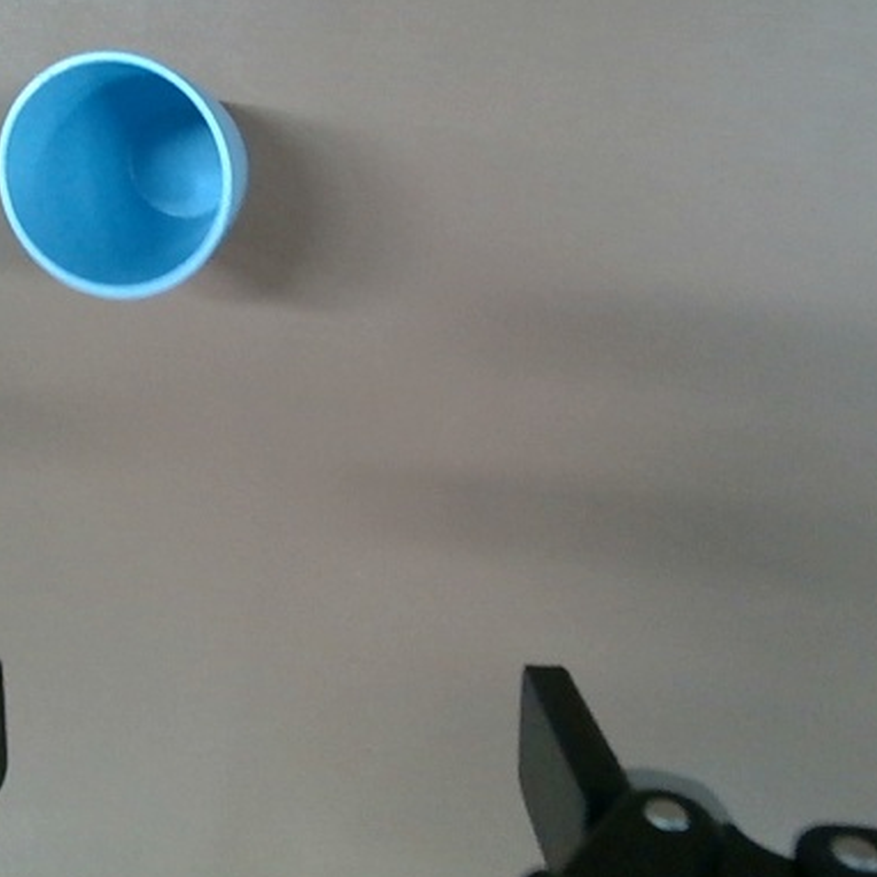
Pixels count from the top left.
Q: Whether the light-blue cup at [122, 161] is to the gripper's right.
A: no
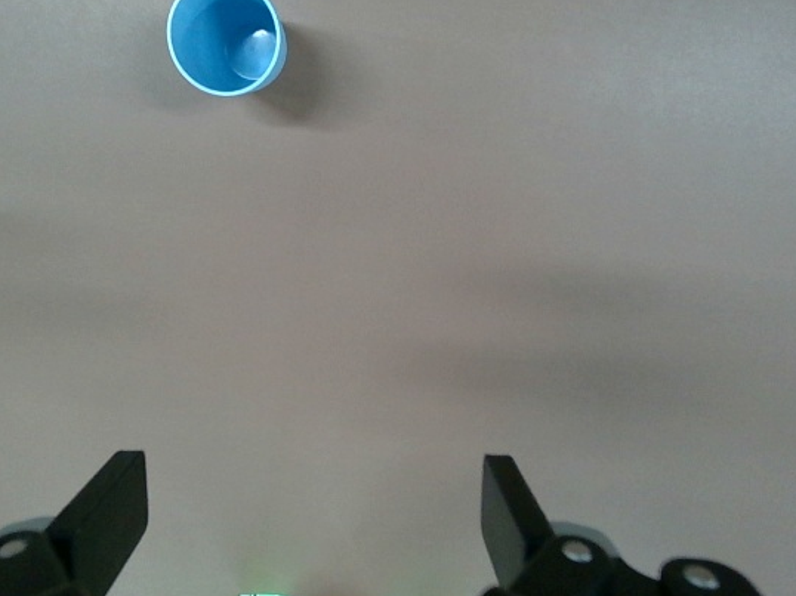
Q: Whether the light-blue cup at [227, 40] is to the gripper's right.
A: no
